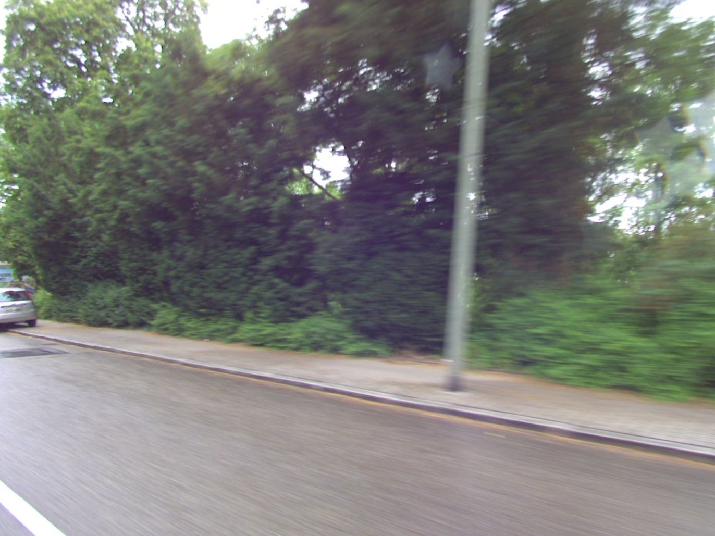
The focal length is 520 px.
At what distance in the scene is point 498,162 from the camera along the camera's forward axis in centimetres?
836

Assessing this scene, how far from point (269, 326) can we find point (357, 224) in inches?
138

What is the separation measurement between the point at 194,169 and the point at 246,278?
271cm

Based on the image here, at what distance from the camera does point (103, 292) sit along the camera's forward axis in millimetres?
18431

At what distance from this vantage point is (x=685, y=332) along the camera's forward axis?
21.9ft

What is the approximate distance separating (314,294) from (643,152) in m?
12.0

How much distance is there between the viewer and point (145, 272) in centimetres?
1603

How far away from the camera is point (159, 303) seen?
16776 mm

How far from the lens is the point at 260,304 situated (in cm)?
1219

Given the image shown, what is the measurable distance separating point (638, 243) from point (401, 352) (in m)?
4.94

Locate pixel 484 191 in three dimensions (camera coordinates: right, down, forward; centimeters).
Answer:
(214, -125, 875)

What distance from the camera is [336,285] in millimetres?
13065

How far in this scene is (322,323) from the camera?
10.8m

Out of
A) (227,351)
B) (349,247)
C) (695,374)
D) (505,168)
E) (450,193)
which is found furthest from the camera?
(227,351)

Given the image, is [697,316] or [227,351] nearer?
[697,316]

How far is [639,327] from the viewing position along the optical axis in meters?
7.42

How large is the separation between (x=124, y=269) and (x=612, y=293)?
46.4ft

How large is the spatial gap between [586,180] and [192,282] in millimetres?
9946

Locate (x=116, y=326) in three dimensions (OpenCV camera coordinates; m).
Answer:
(-8.15, 1.95, 17.62)

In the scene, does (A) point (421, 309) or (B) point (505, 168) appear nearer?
(B) point (505, 168)

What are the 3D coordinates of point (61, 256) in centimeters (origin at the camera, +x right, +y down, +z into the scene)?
(-1127, -44, 1982)

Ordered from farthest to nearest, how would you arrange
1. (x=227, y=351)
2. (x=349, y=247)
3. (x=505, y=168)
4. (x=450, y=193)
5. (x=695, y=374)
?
1. (x=227, y=351)
2. (x=349, y=247)
3. (x=450, y=193)
4. (x=505, y=168)
5. (x=695, y=374)
